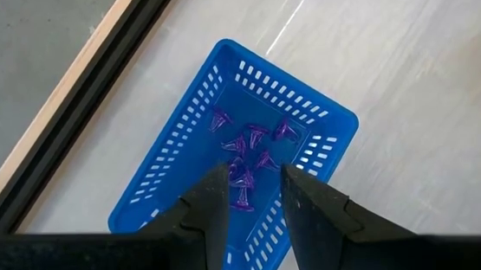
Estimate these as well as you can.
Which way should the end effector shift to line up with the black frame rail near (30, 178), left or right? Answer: Left
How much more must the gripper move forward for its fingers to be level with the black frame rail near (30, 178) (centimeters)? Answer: 10.6 cm
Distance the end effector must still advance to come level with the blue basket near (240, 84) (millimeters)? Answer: 141 mm
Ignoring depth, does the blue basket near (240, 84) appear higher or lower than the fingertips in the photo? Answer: Higher
